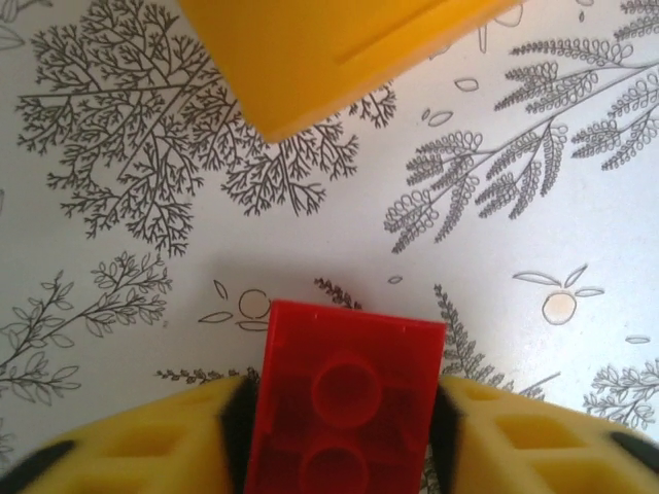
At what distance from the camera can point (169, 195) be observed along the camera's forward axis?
9.3 centimetres

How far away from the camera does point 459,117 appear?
0.095 m

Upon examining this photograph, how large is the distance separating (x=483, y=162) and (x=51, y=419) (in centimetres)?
11.9

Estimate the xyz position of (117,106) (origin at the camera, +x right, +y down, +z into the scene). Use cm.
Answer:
(-5.0, -3.3, 9.2)

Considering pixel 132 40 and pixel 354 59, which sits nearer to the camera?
pixel 354 59

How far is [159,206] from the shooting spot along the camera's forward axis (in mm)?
93

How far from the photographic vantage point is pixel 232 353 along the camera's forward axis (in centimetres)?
9.5

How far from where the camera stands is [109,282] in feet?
0.306

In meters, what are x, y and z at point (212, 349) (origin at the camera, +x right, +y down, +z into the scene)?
(-0.028, 0.024, 0.095)

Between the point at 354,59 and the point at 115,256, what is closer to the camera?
the point at 354,59

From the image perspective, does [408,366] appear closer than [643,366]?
Yes

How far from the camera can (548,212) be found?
0.096 m

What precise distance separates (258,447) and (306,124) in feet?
0.192

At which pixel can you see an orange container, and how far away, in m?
[330,53], 0.059 m

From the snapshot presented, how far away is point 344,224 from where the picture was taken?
0.095 metres

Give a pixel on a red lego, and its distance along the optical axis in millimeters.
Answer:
[345,386], 74 millimeters

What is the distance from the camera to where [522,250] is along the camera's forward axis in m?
0.096

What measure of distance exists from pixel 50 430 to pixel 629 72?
0.533 feet

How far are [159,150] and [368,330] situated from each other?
0.207 feet
